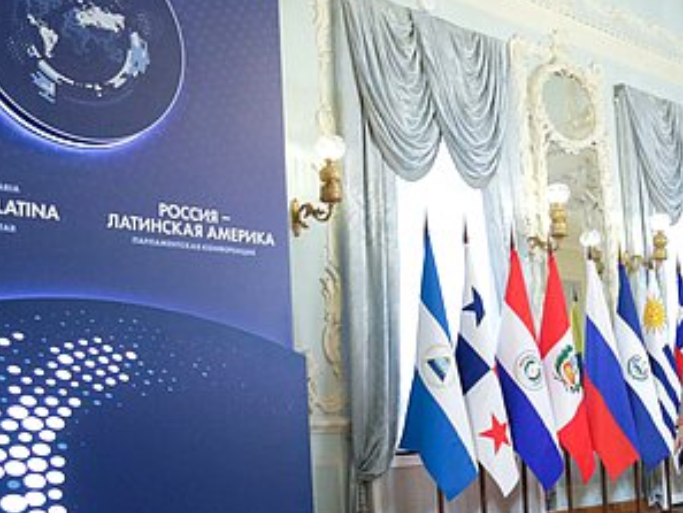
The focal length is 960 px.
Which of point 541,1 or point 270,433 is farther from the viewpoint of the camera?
point 541,1

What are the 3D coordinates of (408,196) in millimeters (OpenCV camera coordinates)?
(411, -361, 5885)

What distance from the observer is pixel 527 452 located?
5.24 metres

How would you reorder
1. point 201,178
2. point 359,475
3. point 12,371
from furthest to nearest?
point 359,475 > point 201,178 > point 12,371

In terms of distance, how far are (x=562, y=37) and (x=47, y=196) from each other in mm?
4874

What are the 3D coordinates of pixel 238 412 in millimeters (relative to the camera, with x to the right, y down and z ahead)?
(-370, 565, 3486)

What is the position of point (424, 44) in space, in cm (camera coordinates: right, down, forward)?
(52, -130, 600)

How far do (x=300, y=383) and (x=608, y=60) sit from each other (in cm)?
488

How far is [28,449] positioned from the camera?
3034 millimetres

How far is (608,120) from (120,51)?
472 centimetres

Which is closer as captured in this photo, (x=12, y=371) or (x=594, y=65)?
(x=12, y=371)

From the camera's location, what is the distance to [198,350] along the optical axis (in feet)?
11.3

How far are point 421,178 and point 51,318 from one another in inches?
122

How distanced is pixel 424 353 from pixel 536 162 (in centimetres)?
227

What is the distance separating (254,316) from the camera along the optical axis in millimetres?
3667

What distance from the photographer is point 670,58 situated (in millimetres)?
8081

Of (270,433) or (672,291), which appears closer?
(270,433)

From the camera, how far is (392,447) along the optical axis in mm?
5096

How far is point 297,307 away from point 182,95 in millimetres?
1721

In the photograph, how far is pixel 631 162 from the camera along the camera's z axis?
288 inches

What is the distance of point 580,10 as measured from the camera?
7.37m

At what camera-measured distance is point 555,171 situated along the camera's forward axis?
686cm

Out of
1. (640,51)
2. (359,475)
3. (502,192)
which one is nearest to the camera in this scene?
(359,475)
